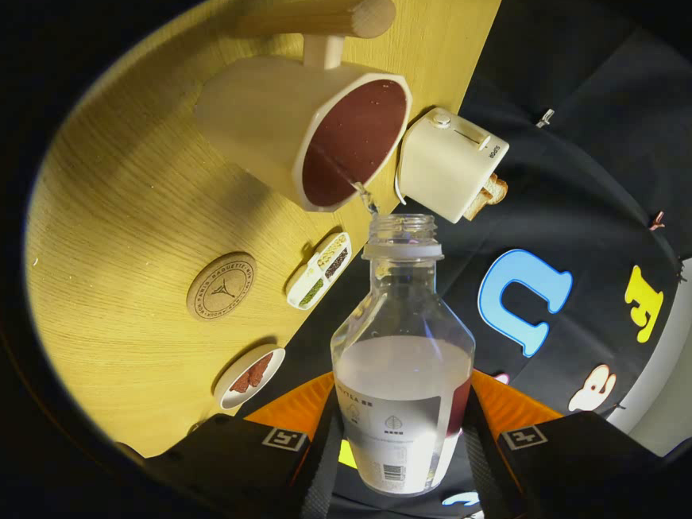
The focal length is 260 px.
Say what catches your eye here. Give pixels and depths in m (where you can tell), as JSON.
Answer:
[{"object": "bottle", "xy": [403, 363], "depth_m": 0.086}, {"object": "desk", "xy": [130, 203]}, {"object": "cup", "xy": [305, 136], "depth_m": 0.068}, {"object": "small toaster", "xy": [448, 164], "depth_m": 0.346}]

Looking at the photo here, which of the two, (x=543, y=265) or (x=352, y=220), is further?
(x=543, y=265)

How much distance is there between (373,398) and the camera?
0.087m

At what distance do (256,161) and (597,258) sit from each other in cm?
101.4

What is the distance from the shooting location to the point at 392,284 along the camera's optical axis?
0.100 m

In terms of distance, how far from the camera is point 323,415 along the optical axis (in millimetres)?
94

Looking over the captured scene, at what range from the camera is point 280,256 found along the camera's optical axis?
30.6 centimetres

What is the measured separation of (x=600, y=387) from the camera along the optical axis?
18.70 inches

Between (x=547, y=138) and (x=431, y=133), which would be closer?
(x=431, y=133)

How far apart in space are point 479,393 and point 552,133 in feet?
3.725

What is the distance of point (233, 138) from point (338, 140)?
58 mm

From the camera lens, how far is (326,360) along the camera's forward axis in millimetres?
639

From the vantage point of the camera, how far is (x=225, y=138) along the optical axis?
0.093 meters

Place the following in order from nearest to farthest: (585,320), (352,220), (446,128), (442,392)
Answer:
(442,392) → (446,128) → (352,220) → (585,320)

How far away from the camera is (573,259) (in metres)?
0.602

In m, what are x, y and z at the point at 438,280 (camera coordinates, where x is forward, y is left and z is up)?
(0.653, -0.243, -0.066)

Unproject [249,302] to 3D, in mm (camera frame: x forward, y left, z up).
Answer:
(298, 120, -58)

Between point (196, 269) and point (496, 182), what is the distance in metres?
0.477
